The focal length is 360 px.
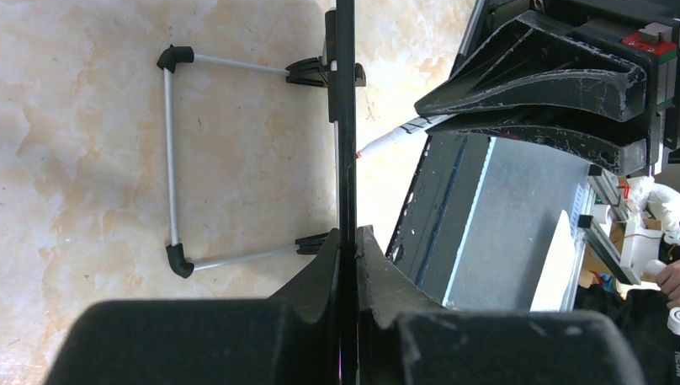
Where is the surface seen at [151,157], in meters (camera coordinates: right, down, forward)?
(-0.127, -0.024, 0.247)

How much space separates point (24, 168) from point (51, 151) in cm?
1.5

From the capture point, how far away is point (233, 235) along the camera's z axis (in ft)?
0.94

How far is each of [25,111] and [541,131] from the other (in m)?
0.29

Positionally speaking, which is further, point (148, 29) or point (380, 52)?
point (380, 52)

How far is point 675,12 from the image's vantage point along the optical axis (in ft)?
0.54

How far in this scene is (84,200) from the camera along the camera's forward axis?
8.87 inches

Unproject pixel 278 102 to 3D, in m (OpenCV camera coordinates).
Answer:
(-0.051, -0.075, 0.304)

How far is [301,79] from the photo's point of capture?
1.020 feet

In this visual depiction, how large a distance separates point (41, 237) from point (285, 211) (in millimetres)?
161

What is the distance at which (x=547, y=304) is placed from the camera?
2.144ft

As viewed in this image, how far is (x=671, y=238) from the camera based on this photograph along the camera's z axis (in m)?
0.86

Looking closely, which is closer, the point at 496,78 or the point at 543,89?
the point at 543,89

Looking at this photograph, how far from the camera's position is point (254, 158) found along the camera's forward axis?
11.55 inches

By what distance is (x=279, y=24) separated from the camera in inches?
11.90

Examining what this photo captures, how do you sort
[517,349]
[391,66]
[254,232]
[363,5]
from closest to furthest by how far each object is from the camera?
[517,349], [254,232], [363,5], [391,66]

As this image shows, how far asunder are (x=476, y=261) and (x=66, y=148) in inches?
18.51

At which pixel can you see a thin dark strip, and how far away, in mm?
[345,114], 113 mm
